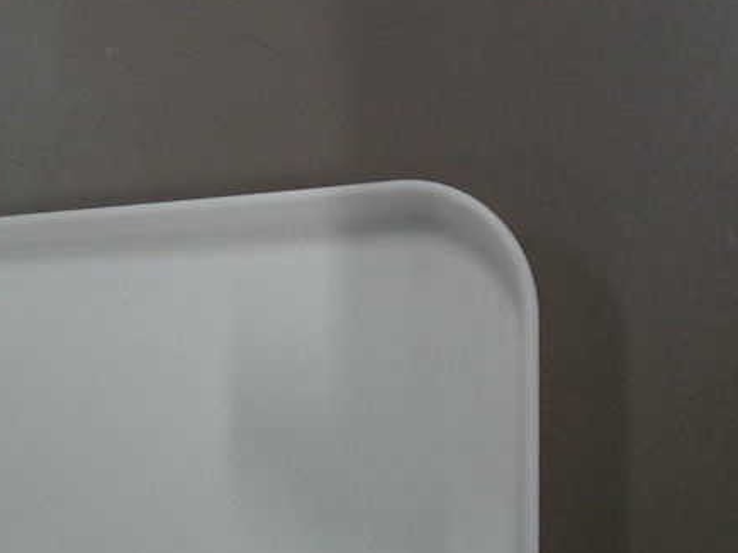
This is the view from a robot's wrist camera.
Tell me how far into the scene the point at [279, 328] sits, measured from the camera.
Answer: About 21.7 centimeters
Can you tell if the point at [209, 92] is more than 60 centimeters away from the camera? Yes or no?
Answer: No
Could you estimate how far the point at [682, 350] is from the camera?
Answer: About 17.4 centimeters
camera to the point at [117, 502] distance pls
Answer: About 22.7 centimeters
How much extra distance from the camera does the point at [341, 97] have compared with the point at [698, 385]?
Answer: About 5.4 centimeters
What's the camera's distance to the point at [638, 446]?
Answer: About 17.4 centimeters
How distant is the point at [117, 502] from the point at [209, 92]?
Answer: About 12.4 centimeters
